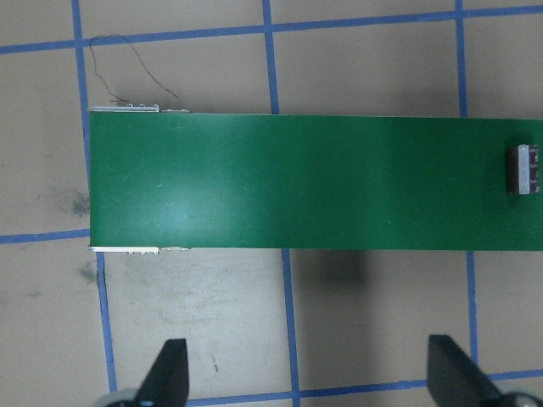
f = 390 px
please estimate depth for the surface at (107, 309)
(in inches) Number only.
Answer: 20.4
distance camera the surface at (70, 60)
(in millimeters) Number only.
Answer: 503
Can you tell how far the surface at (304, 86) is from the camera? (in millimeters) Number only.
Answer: 507
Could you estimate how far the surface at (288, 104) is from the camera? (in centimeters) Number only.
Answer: 50.8
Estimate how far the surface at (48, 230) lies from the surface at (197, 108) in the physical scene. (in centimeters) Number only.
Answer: 25.1
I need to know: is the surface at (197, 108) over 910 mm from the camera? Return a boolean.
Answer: false
